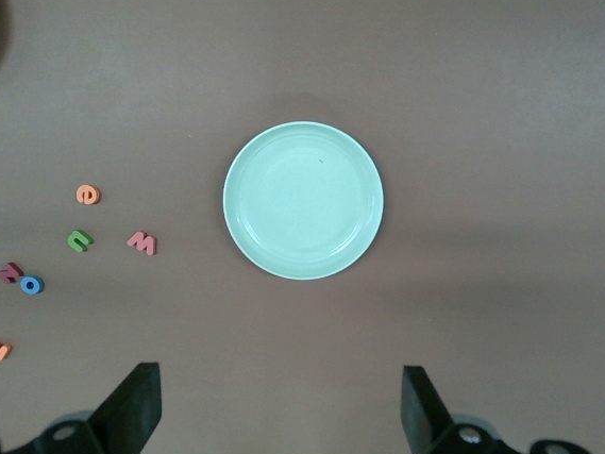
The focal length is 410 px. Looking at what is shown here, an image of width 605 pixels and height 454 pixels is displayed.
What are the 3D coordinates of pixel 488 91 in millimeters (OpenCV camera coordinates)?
(231, -168, 502)

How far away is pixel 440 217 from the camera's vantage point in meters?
0.54

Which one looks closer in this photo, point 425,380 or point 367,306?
point 425,380

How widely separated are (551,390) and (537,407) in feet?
0.11

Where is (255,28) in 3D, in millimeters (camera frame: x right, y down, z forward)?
(-56, -239, 492)

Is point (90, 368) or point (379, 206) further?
point (90, 368)

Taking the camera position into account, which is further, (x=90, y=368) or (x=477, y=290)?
(x=90, y=368)

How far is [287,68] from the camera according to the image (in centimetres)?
50.1

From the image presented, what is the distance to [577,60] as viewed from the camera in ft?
1.61

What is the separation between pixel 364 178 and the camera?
51.3 cm

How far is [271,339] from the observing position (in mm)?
576

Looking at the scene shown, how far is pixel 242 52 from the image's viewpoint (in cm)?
49.8

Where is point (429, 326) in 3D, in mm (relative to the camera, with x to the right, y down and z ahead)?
(176, 139, 567)

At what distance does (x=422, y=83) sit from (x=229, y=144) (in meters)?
0.25

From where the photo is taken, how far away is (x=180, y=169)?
1.737 feet

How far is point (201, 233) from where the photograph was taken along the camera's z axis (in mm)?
546

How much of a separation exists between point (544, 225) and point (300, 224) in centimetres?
32.4

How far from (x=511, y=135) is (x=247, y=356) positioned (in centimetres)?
46.1

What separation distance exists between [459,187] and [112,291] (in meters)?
0.49

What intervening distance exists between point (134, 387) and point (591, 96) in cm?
59.5

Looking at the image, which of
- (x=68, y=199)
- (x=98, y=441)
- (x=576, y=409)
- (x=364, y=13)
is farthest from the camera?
(x=576, y=409)

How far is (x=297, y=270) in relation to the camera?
53.8 cm

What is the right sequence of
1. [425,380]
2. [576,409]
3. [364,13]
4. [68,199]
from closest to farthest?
[425,380] → [364,13] → [68,199] → [576,409]
